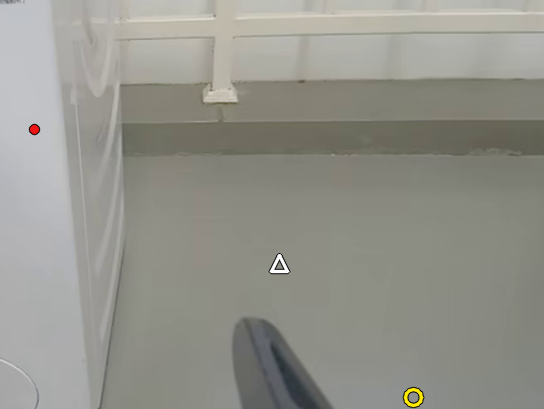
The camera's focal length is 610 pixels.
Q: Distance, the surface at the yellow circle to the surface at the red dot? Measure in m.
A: I get 0.511 meters.
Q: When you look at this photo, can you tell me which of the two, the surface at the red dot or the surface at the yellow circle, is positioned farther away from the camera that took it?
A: My answer is the surface at the yellow circle.
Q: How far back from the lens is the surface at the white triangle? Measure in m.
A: I'd say 0.947 meters.
